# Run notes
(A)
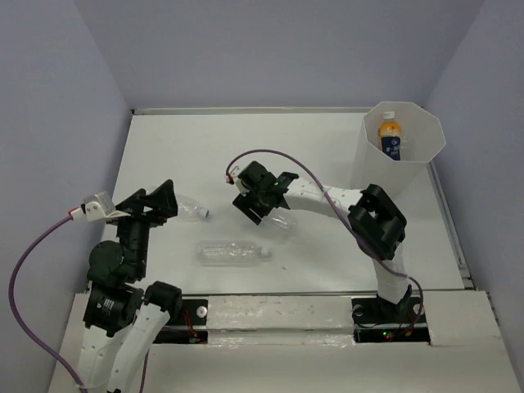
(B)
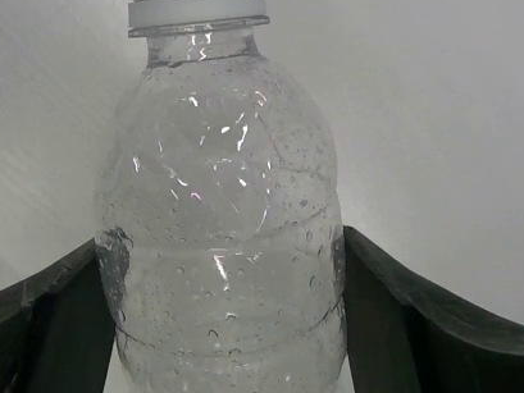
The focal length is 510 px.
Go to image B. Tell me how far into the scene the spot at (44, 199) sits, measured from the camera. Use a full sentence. The spot at (44, 199) lies at roughly 24.2 cm from the camera.
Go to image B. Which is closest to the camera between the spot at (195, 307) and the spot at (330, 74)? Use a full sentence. For the spot at (195, 307) versus the spot at (330, 74), closer to the camera is the spot at (195, 307).
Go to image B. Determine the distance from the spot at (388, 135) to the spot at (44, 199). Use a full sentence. distance from the spot at (388, 135) to the spot at (44, 199) is roughly 18.1 cm
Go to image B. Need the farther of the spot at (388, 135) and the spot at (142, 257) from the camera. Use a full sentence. When the spot at (388, 135) and the spot at (142, 257) are compared by camera distance, the farther is the spot at (388, 135).
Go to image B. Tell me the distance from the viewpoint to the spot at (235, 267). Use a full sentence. Along the camera's viewing axis, the spot at (235, 267) is 11.9 cm out.
